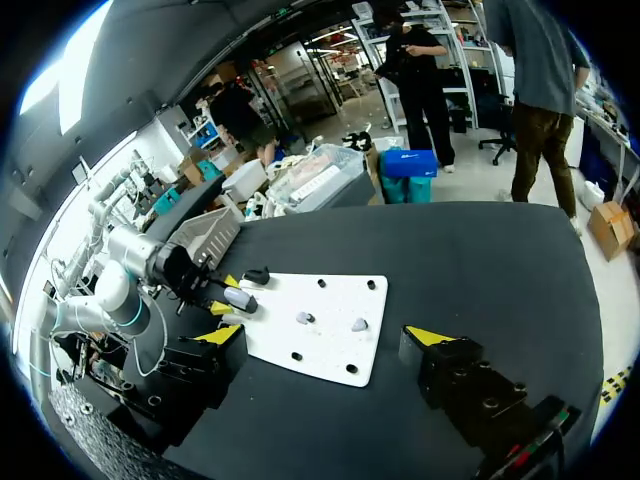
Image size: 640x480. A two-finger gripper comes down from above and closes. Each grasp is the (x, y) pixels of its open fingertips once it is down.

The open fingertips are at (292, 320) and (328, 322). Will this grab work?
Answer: Yes

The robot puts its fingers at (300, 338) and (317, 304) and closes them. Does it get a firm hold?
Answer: Yes

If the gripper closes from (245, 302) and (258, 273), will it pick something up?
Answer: No

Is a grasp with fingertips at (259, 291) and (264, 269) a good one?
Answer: Yes

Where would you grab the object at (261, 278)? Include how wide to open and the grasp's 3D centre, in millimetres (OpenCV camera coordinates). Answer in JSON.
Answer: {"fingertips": [[264, 292], [270, 267]], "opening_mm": 56, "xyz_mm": [-106, 53, 380]}

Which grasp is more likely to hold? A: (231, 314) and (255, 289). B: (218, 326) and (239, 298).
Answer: A

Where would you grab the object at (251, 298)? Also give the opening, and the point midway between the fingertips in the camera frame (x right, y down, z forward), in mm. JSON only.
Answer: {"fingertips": [[225, 303], [243, 280]], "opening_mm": 55, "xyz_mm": [-164, 75, 356]}

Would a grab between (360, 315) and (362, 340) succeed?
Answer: Yes

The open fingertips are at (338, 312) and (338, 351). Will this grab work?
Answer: No

